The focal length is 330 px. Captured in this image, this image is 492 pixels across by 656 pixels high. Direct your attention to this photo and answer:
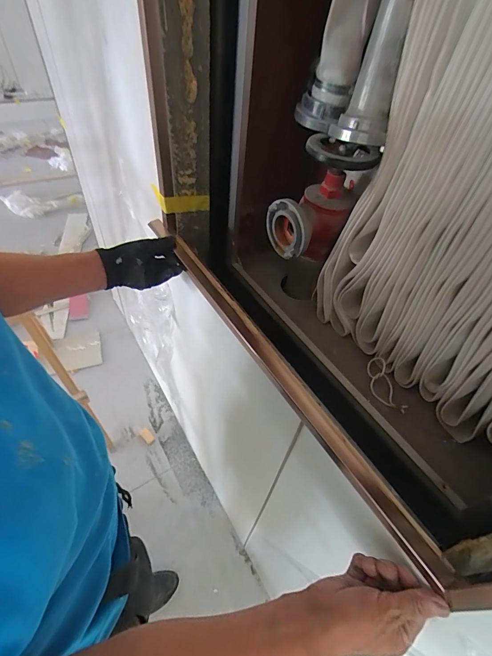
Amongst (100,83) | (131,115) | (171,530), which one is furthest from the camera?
(171,530)

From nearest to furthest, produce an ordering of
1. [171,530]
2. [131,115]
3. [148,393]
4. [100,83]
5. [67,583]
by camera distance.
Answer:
[67,583] < [131,115] < [100,83] < [171,530] < [148,393]

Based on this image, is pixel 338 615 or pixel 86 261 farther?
pixel 86 261

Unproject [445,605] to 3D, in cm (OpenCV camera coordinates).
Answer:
(19.1, 26.6, 31.6)

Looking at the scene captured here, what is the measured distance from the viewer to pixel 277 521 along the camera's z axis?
2.250ft

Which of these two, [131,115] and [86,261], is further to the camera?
[131,115]

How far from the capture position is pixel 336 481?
0.415 m

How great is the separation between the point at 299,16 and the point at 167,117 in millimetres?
232

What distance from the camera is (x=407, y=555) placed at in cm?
34.9

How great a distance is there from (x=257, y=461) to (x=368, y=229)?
21.10 inches

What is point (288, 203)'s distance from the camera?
56.6cm

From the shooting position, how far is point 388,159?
480 mm

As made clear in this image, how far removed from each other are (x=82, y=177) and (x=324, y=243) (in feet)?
3.623

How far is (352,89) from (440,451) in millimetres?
597

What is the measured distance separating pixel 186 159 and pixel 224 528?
1.187 metres

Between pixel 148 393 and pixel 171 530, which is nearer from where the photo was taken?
pixel 171 530

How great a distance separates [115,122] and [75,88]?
0.347 m

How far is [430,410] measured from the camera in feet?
1.827

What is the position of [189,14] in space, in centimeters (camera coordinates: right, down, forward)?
(-7.5, -41.2, 43.4)

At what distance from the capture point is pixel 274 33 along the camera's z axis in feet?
1.883

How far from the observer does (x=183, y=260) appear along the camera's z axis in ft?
1.959

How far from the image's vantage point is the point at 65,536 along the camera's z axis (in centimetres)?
24.3

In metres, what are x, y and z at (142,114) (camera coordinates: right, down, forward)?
(-0.169, -0.347, 0.537)
